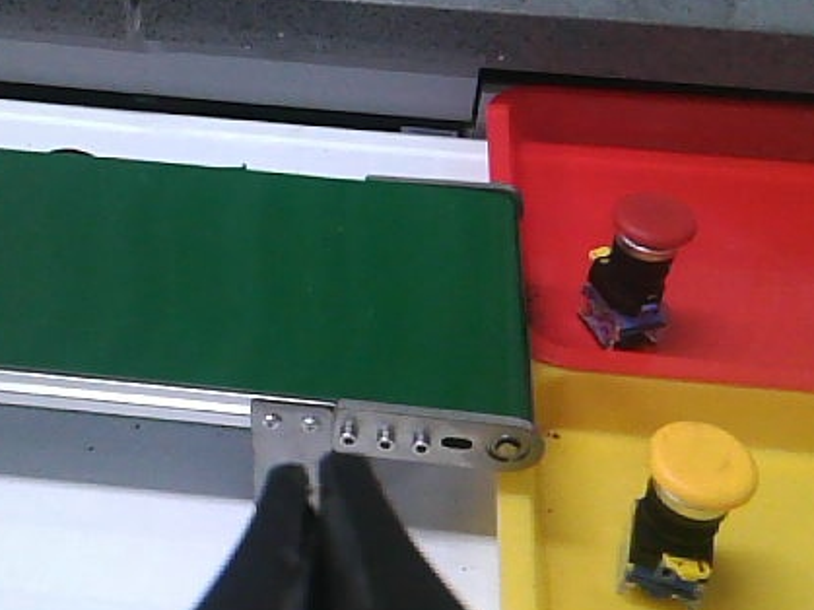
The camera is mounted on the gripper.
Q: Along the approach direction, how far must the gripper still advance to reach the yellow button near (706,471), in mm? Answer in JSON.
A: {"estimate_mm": 198}
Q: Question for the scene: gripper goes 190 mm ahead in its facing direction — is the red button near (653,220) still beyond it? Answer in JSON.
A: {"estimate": true}
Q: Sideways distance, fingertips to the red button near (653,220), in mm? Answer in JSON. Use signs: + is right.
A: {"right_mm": 154}
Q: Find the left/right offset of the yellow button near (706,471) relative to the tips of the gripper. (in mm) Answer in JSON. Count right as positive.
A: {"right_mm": 136}
